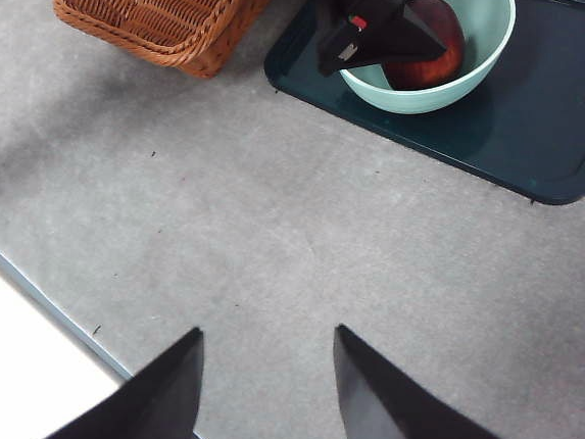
The plum at 450,61 is how far from the camera, in inches? 12.1 inches
Looking at the gripper, is the plum at 450,61 off to its left or its right? right
